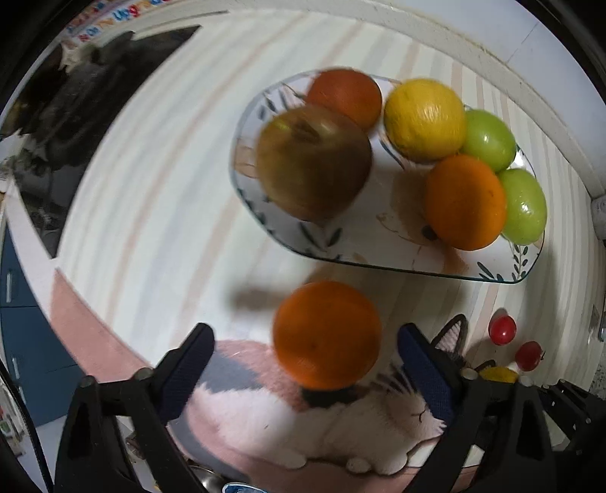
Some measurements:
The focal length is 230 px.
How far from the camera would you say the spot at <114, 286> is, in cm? About 16.1 centimeters
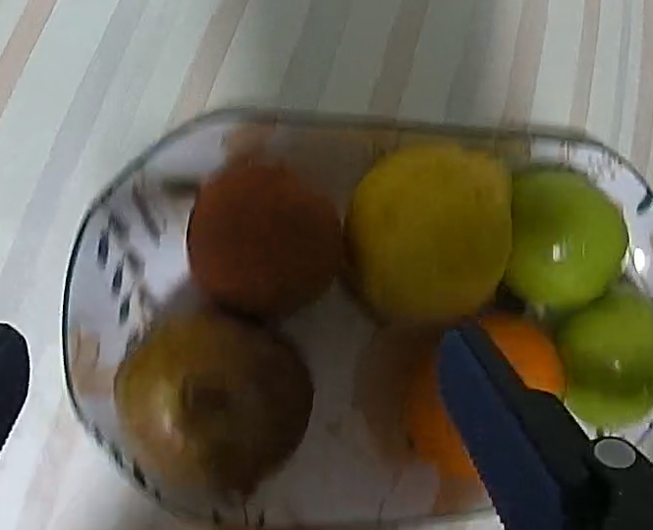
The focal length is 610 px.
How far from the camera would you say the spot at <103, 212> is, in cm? About 20.6 centimeters
